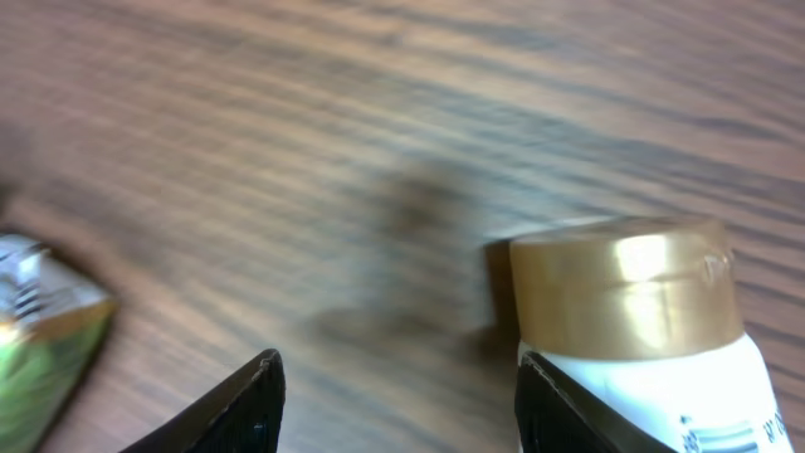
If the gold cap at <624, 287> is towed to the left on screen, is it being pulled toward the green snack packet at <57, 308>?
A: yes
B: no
A
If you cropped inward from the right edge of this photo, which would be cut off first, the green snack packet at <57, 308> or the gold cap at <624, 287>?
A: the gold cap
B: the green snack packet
A
